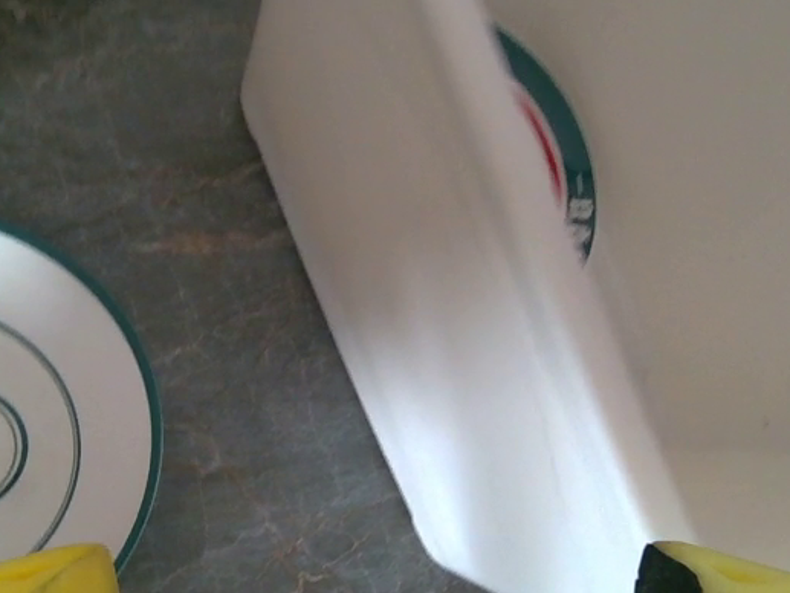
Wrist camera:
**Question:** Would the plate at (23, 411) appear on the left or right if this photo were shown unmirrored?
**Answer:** Left.

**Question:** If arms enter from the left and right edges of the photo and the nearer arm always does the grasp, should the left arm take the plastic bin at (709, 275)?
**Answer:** No.

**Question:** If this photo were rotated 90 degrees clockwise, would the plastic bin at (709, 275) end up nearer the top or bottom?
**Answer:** Bottom.

